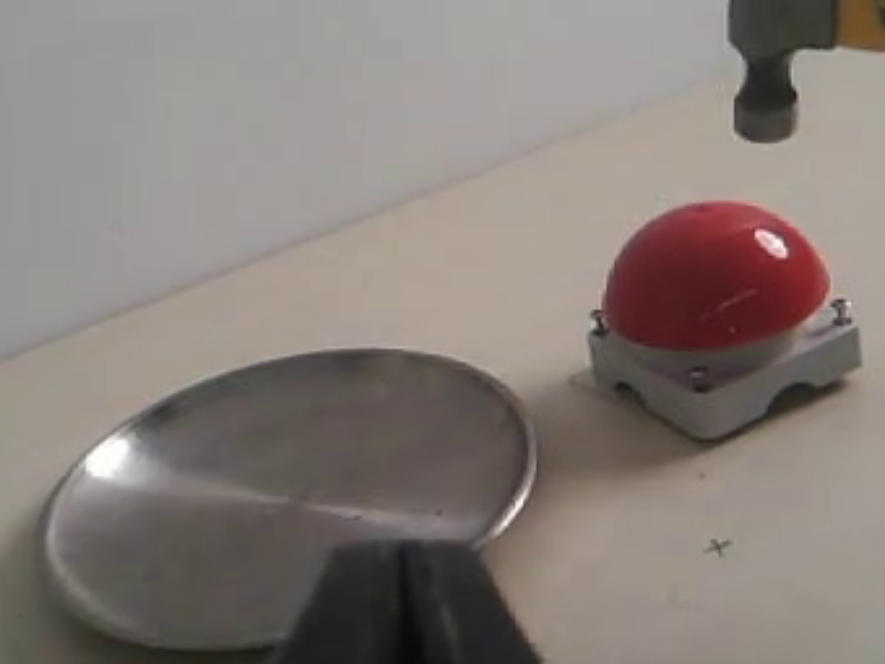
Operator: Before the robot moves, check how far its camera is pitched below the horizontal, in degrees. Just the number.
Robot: 27
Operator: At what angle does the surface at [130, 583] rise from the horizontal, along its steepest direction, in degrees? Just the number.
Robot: 9
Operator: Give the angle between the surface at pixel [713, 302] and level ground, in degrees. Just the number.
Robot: 55
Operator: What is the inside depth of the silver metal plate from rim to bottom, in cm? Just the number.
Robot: 1.1
